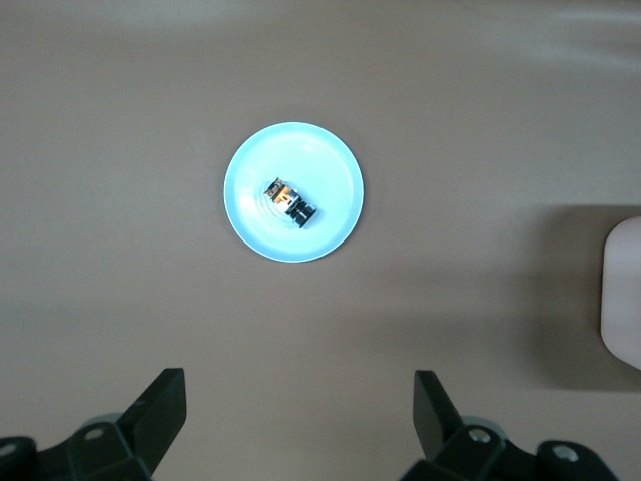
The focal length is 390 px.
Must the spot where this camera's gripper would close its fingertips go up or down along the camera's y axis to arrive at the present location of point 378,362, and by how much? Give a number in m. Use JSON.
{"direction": "down", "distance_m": 0.102}

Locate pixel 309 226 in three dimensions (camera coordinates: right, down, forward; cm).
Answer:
(-1.9, -2.4, 53.4)

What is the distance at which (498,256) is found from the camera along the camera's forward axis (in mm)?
536

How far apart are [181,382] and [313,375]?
16.41 inches

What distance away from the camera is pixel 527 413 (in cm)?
54.2

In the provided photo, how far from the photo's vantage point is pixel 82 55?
0.534 metres

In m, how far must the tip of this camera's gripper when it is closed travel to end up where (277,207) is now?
0.391

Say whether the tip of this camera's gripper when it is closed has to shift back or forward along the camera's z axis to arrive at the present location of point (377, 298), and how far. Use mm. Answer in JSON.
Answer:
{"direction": "forward", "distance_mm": 375}

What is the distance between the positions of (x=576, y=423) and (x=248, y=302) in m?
0.490

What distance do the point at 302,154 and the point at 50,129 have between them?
356mm

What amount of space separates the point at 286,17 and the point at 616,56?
0.454m

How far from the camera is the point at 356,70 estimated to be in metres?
0.531

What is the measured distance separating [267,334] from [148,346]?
17.0cm

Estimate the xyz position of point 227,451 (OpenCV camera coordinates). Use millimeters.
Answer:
(-136, 294, 548)

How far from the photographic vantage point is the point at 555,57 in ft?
1.731

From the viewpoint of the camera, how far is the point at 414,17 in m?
0.528

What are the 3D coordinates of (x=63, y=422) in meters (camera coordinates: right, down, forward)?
(-0.372, 0.254, 0.550)

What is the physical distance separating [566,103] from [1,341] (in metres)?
0.859

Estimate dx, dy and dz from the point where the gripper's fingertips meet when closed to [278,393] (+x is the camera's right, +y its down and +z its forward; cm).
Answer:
(-5.3, 14.7, 38.0)

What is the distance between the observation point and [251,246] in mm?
520

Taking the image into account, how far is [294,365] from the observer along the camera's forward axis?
543mm

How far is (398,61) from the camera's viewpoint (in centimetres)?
53.0
